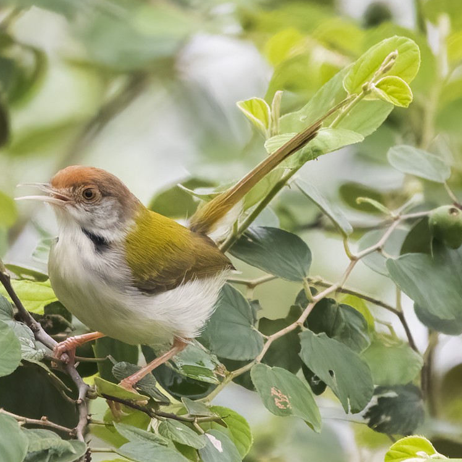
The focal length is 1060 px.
[request] What is the distance between the camera and the bird? Tell me briefly.
[reply] The distance from the camera to the bird is 310 millimeters.
